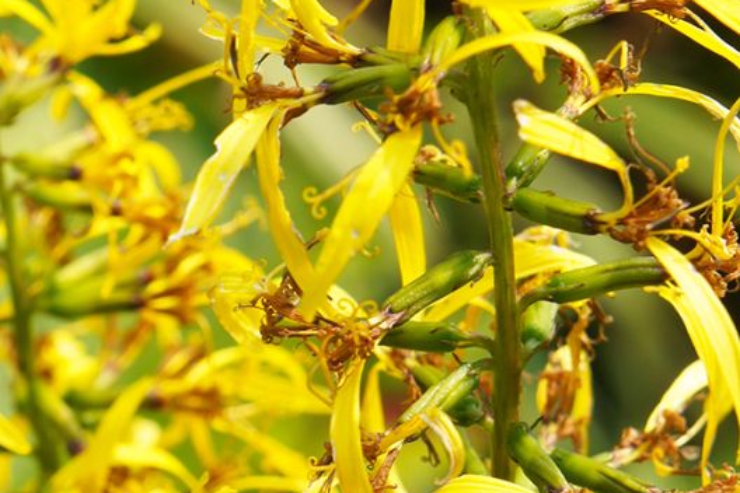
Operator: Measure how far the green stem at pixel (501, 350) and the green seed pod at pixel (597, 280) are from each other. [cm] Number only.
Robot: 1.0
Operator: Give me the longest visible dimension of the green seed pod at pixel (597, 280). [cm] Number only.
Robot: 1.2
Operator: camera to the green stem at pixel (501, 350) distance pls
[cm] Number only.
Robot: 21.8
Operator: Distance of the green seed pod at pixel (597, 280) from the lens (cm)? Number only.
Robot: 21.8
